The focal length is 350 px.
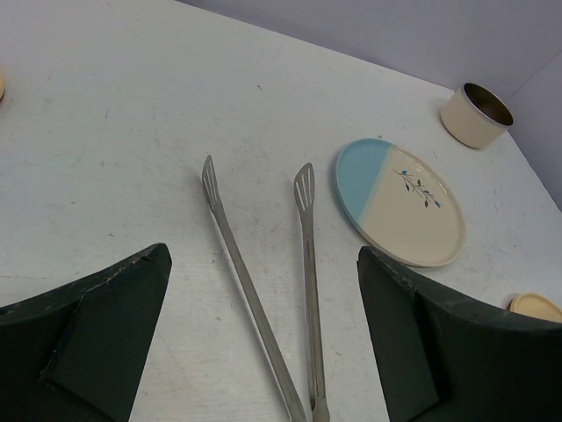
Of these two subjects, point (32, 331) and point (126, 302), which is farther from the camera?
point (126, 302)

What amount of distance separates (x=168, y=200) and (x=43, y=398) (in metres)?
0.288

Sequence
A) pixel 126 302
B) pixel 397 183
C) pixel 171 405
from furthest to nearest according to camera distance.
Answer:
pixel 397 183 > pixel 171 405 > pixel 126 302

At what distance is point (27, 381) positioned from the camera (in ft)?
0.218

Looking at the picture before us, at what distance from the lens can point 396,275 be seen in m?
0.105

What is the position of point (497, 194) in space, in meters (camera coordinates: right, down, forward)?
(0.388, -0.034, 0.594)

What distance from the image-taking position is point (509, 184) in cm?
62.9

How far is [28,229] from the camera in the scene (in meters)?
0.287

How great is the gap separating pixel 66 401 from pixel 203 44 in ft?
1.738

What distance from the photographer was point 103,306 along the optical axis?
0.094 meters

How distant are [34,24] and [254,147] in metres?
0.302

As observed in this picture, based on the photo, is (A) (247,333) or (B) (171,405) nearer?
(B) (171,405)

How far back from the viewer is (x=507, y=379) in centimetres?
5.6

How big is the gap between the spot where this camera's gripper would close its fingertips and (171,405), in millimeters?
182

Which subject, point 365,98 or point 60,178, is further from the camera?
point 365,98

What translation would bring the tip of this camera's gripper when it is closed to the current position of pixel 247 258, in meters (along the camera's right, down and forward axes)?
(-0.022, 0.027, 0.199)

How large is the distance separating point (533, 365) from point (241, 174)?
369mm

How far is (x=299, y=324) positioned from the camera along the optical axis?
1.082 ft

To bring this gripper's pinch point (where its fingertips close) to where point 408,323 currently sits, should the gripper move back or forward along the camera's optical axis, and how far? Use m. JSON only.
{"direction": "back", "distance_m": 0.057}

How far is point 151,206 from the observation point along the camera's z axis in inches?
13.38

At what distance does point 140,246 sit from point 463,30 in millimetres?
710

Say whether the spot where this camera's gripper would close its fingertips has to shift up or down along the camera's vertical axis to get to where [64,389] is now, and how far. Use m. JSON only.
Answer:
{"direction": "down", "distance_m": 0.023}

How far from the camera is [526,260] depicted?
0.519 metres

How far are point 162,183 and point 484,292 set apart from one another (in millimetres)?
424

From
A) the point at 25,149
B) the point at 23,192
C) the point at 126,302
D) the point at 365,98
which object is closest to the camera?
the point at 126,302

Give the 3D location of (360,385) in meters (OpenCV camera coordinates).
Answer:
(0.080, 0.160, 0.320)

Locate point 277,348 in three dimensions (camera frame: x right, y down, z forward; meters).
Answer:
(0.003, 0.120, 0.309)
